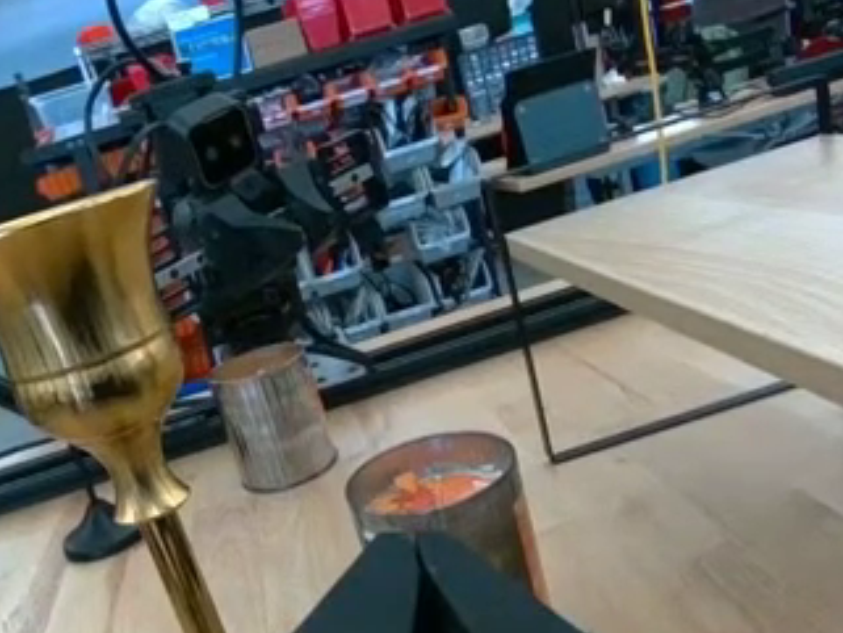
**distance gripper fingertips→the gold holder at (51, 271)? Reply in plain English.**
The straight-line distance between the gripper tips and the gold holder is 6 centimetres.

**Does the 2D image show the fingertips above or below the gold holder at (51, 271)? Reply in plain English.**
In the 2D image, the fingertips are below the gold holder at (51, 271).

